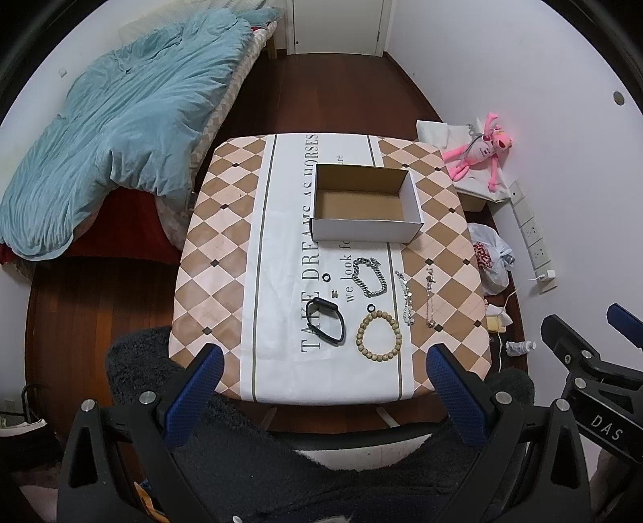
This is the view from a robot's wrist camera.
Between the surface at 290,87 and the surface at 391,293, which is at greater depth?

the surface at 290,87

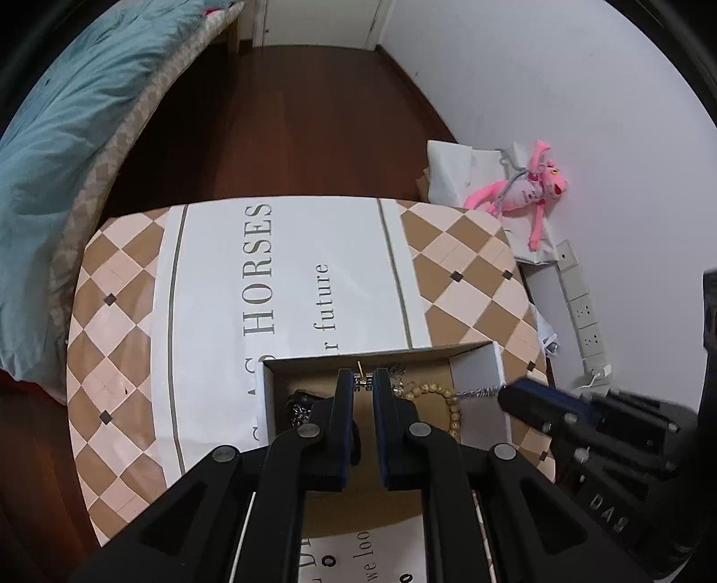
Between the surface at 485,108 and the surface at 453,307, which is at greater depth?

the surface at 485,108

